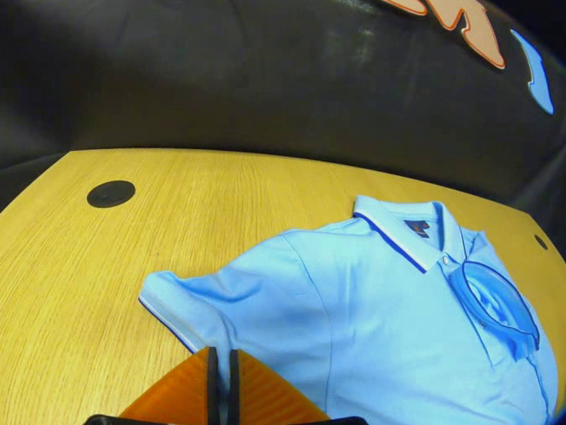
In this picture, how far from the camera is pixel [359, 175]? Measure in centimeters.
37.3 cm.
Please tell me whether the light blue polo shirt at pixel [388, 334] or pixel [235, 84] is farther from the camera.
Pixel [235, 84].
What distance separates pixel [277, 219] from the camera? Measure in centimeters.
24.8 cm.
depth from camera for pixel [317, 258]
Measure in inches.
7.9 in.
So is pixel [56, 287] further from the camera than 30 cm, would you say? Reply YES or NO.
NO.
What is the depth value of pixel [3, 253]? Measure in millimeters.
133 mm.
